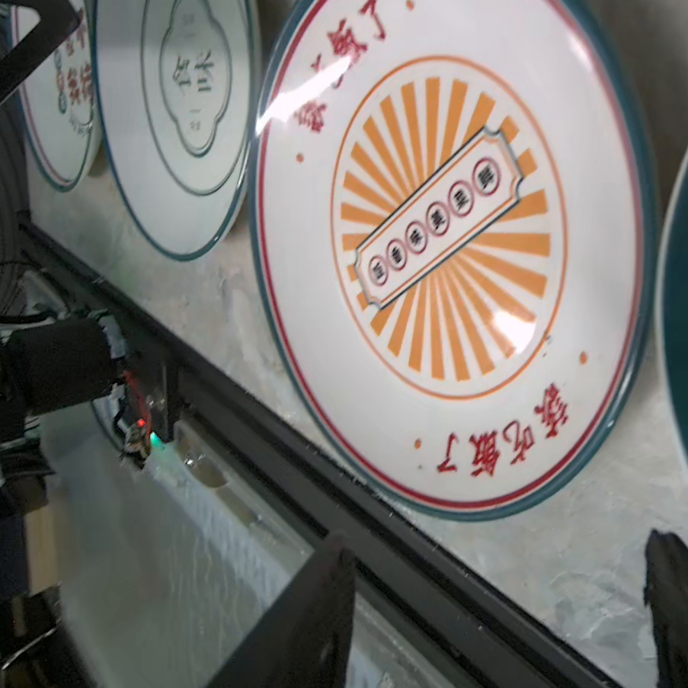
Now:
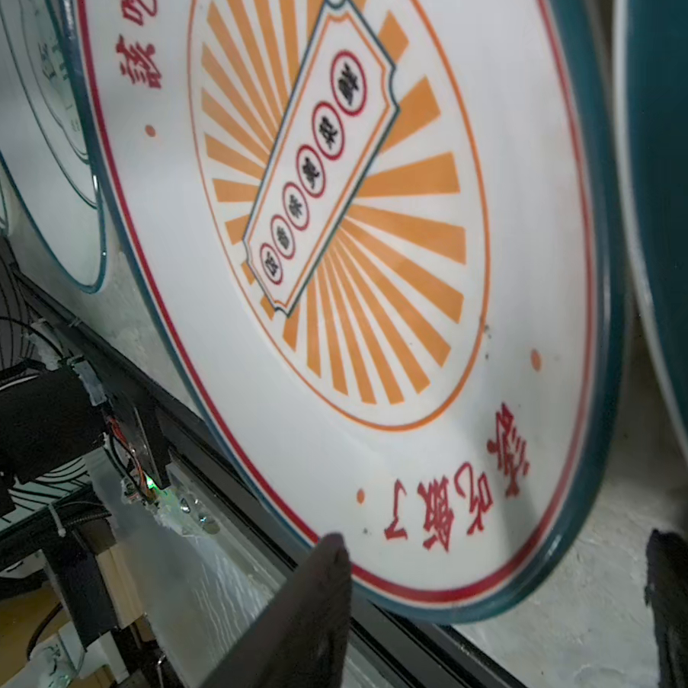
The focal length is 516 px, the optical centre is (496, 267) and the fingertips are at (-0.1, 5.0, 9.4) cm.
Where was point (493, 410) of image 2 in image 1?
[543, 387]
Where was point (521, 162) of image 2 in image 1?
[597, 248]
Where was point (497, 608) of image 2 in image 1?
[529, 504]
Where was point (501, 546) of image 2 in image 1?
[536, 469]
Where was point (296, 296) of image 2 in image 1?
[394, 297]
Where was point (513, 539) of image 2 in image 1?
[547, 462]
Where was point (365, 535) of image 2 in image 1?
[419, 469]
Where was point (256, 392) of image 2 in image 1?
[336, 359]
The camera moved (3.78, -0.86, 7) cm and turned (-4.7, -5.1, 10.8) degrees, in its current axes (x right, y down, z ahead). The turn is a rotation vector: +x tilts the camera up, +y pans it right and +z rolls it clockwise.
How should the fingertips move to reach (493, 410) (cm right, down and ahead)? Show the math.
Match in image 1: (543, 387)
Lens distortion: small
Without the rotation = (543, 387) rotated by (4.7, 5.1, -10.8) degrees = (606, 330)
Parallax in x = 606 − 493 = 113 px
Pixels from centre = 606 − 496 = 110 px
Depth = (focal length × move right − pixels from centre × move ahead) / parallax = (516 × 3.78 − 110 × 7) / 113 = (1950.48 − 770) / 113 = 1180.48 / 113 = 10.4 cm
Right of the camera ≈ -0.1 cm
Down from the camera ≈ 2.7 cm
Offset = (right, down, depth) − fingertips = (-0.1, 2.7, 10.4) − (-0.1, 5.0, 9.4) = (0.0, -2.3, 1.0) cm
If I closed now, would that point be between the fingertips? no
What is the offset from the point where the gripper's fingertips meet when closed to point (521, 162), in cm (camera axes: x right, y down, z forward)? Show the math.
Match in image 1: (597, 248)
Lens distortion: small
Without the rotation = (597, 248) rotated by (4.7, 5.1, -10.8) degrees = (637, 181)
Parallax in x = 637 − 521 = 116 px
Pixels from centre = 637 − 496 = 141 px
Depth = (focal length × move right − pixels from centre × move ahead) / parallax = (516 × 3.78 − 141 × 7) / 116 = (1950.48 − 987) / 116 = 963.48 / 116 = 8.3 cm
Right of the camera = (x − centre x) × depth / focal length = (521 − 496) × 8.3 / 516 = 0.4 cm
Down from the camera = (y − centre y) × depth / focal length = (162 − 267) × 8.3 / 516 = -1.7 cm
Offset = (right, down, depth) − fingertips = (0.4, -1.7, 8.3) − (-0.1, 5.0, 9.4) = (0.5, -6.7, -1.1) cm
If I closed now, would that point be between the fingertips? no
